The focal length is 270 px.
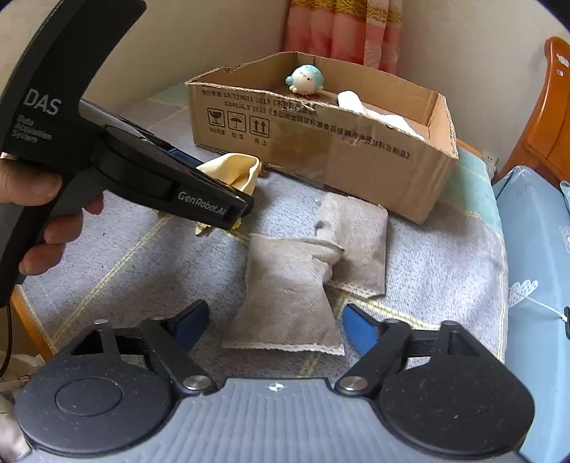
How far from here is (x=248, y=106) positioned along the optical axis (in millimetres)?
207

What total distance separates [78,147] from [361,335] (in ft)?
0.497

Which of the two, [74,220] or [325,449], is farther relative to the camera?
[74,220]

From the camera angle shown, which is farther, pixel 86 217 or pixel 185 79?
pixel 185 79

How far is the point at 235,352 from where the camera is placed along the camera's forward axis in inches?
5.77

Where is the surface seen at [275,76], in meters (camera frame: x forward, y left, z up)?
(0.344, 0.003, 0.255)

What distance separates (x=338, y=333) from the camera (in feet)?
0.451

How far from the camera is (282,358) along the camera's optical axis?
0.479ft

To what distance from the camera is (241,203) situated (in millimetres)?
139

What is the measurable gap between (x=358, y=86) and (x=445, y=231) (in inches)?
10.94

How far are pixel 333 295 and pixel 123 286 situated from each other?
148mm

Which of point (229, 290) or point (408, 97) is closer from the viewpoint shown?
point (229, 290)

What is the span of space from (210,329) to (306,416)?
4.68 inches

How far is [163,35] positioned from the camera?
328 mm

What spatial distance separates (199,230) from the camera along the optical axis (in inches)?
7.84

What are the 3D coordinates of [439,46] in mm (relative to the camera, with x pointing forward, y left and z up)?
(668, -640, 781)

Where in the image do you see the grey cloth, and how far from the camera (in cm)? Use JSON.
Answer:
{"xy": [285, 296], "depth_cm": 14.7}

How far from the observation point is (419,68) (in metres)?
0.786
